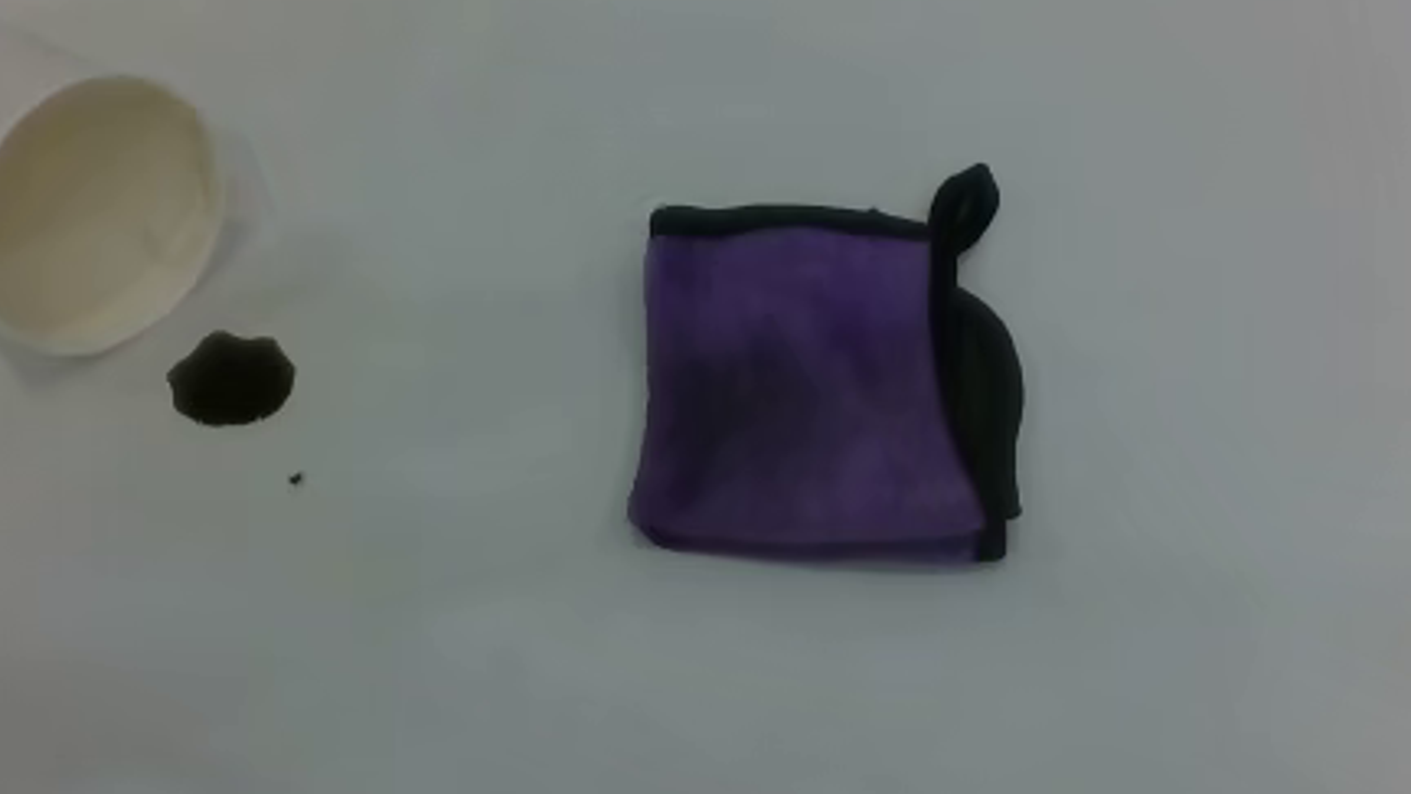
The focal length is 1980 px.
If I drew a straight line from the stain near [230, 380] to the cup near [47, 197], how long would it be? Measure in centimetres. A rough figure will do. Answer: 8 cm
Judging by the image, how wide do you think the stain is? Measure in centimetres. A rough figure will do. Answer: 4 cm
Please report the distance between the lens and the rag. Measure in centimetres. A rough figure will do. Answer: 58 cm
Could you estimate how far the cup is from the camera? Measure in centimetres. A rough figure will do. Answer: 62 cm
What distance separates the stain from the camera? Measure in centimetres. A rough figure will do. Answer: 61 cm
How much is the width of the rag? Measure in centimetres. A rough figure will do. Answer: 11 cm
